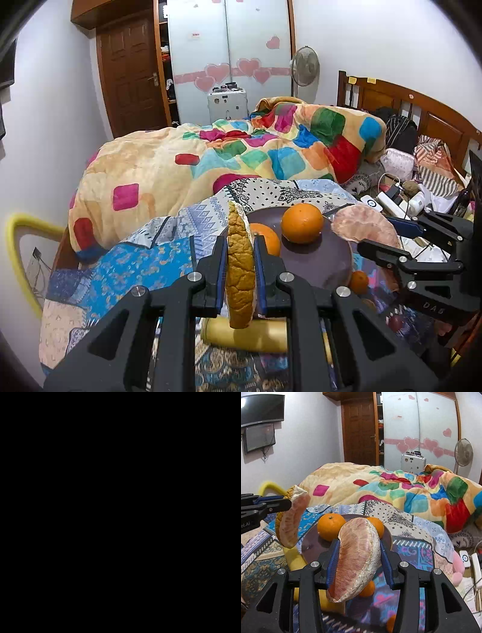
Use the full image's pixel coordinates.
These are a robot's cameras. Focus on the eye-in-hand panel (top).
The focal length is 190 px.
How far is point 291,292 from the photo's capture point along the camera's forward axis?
67 mm

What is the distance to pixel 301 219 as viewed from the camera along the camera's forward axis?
24.3 cm

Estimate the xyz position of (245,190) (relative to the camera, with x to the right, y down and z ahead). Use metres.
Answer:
(0.008, -0.011, 0.429)

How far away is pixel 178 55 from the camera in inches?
55.19

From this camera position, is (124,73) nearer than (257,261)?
No

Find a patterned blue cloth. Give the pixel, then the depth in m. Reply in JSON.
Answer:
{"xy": [129, 268], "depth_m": 0.240}

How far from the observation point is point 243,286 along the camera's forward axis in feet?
0.318

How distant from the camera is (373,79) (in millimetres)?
916

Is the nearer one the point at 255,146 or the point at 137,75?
the point at 255,146

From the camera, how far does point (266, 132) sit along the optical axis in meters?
0.942

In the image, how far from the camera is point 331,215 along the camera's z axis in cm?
30.5

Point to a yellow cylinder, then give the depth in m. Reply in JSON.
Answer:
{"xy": [244, 331], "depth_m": 0.146}

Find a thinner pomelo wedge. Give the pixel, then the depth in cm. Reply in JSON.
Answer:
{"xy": [239, 265], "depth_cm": 10.2}

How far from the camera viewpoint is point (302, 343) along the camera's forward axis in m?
0.040

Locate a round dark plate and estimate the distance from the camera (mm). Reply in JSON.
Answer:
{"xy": [320, 263], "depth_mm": 228}

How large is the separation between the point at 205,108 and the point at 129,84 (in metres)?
1.195

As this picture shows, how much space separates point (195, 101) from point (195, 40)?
2.311 feet

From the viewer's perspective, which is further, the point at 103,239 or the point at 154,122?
the point at 154,122

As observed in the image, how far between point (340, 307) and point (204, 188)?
419 millimetres

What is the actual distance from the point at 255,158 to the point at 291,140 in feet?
0.715

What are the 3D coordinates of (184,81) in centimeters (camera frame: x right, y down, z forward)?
(-58.7, -115.9, 158.1)

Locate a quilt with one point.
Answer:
(228, 163)
